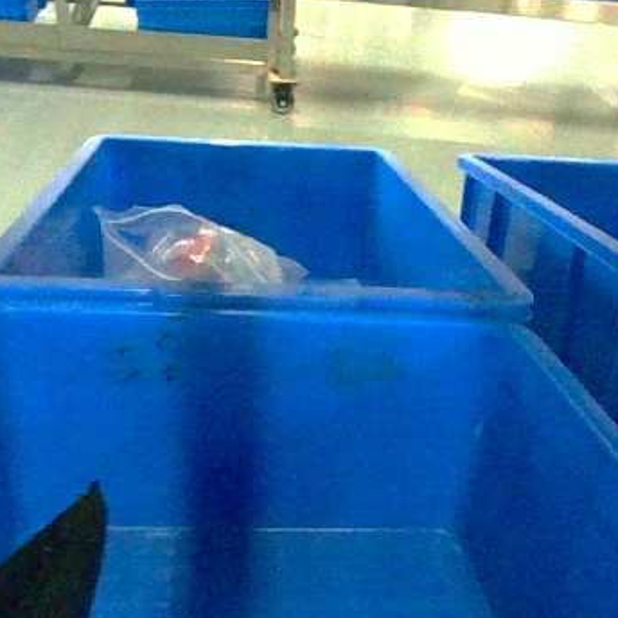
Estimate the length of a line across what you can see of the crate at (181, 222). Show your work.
True size: about 34.5 cm
Edges: (22, 217), (471, 233)
Apparent size = sqrt((471 - 22)^2 + (233 - 217)^2) = 449 px
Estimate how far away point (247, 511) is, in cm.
46.8
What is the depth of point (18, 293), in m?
0.406
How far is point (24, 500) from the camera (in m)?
0.444
